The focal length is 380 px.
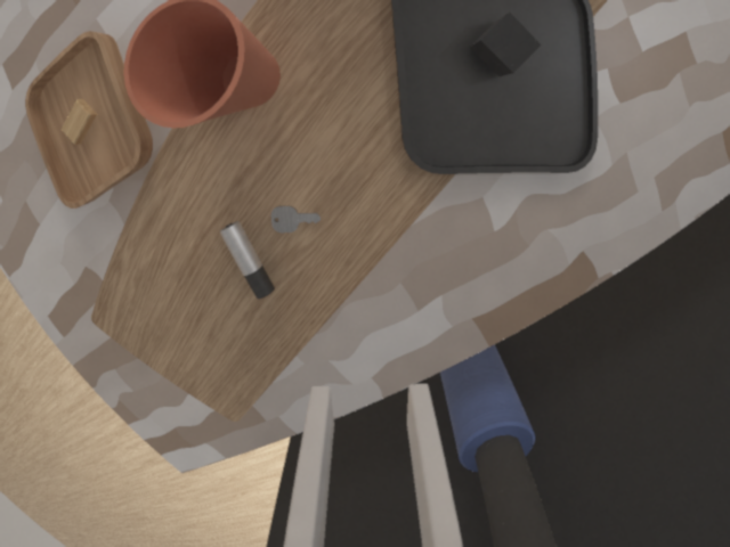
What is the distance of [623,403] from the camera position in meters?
0.386

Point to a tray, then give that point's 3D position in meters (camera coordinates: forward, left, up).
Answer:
(486,105), at (0.255, -0.091, 0.126)

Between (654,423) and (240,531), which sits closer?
(654,423)

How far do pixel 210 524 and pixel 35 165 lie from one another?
2088 mm

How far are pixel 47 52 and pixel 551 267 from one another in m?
0.520

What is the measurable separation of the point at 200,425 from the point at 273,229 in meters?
0.267

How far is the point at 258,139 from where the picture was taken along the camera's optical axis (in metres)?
0.272

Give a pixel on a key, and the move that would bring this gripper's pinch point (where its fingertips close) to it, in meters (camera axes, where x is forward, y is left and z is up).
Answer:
(291, 218), offset (0.174, 0.060, 0.087)

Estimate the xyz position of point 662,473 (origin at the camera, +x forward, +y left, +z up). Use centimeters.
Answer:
(28.0, -32.0, -21.6)

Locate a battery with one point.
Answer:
(248, 260)

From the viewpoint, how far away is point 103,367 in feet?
1.219

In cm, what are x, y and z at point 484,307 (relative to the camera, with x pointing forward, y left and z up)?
(32.6, -10.6, -3.0)

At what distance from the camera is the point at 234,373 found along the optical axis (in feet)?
1.189

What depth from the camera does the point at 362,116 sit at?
0.265 meters

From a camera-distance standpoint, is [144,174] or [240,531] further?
[240,531]

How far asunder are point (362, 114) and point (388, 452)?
0.507 meters

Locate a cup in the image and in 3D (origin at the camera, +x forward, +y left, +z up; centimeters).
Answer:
(196,65), at (20.8, 11.1, 13.8)

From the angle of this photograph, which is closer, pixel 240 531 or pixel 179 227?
pixel 179 227

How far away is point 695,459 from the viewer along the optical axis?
0.262 meters

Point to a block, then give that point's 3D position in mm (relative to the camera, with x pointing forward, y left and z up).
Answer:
[79,121], at (247, 249, 133)

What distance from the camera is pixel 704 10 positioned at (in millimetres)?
197

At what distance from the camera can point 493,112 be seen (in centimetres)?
25.7
